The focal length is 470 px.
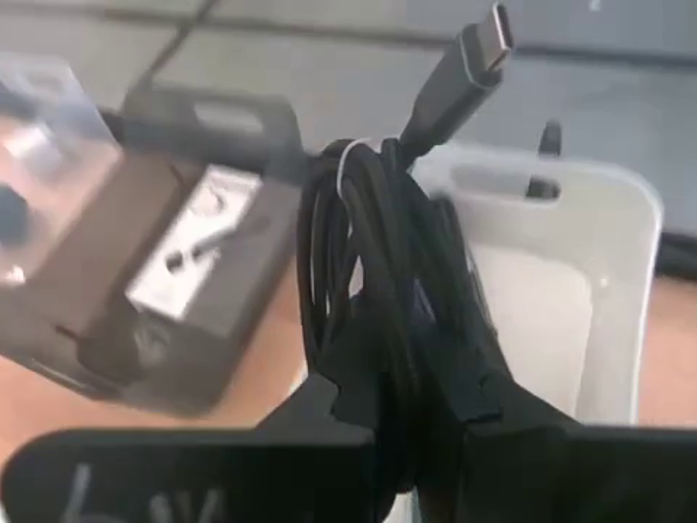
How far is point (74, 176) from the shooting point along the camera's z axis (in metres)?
0.417

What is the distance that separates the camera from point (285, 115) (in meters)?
0.297

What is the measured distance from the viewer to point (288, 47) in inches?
68.88

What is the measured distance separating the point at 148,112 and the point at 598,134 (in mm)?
1344

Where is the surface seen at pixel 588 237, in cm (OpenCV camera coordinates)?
(12.7, -1.3, 25.4)

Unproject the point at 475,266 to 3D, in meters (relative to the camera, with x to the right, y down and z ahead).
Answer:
(0.078, 0.003, 0.294)

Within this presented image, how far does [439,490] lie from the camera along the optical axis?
0.070 metres

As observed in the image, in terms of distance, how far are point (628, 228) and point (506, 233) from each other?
0.240ft

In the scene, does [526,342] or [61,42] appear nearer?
[526,342]

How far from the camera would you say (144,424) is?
287 millimetres

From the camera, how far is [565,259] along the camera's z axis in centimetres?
28.2

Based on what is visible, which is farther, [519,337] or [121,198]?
[121,198]

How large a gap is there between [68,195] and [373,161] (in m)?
0.395

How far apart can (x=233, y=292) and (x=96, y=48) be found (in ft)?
7.116

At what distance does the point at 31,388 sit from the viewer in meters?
0.314

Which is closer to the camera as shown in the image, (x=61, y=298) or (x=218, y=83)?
(x=61, y=298)

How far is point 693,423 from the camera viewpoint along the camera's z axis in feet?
0.770
